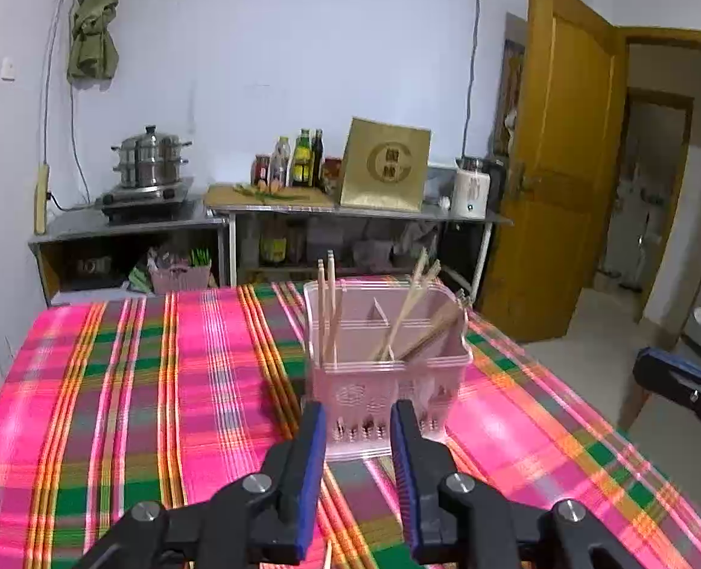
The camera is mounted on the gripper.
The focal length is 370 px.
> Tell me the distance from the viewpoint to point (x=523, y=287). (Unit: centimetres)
173.3 centimetres or so.
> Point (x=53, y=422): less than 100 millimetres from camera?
No
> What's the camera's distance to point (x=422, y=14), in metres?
Roughly 1.408 metres.
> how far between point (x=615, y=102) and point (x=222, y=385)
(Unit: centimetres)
Approximately 220.4 centimetres.
